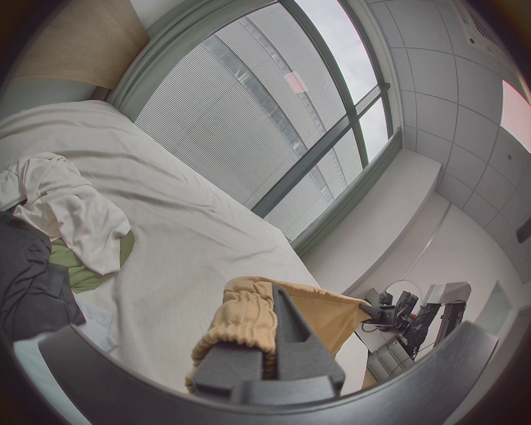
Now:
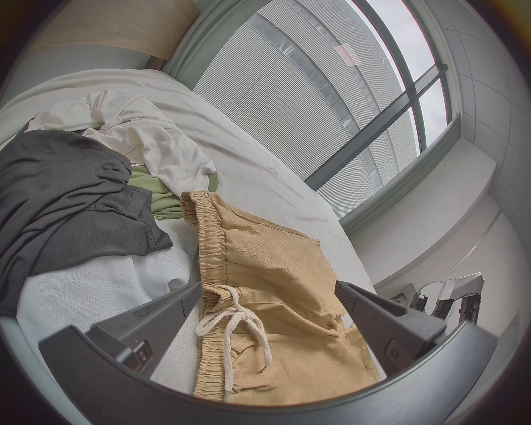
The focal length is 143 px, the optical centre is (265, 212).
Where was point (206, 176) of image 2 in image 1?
[118, 240]
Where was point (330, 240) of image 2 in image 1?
[274, 271]
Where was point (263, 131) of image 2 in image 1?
[206, 163]
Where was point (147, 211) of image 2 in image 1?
[66, 287]
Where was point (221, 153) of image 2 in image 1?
[144, 203]
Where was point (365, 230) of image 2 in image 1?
[319, 247]
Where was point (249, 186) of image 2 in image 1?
[173, 237]
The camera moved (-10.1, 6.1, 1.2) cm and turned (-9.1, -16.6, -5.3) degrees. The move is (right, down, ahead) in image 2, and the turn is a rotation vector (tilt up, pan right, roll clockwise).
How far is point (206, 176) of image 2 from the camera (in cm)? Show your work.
Match in image 1: (118, 240)
Lens distortion: too large to triangulate
Depth by eye ~ 25.6 cm
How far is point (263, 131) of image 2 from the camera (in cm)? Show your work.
Match in image 1: (206, 163)
Lens distortion: too large to triangulate
Depth by eye ~ 106.5 cm
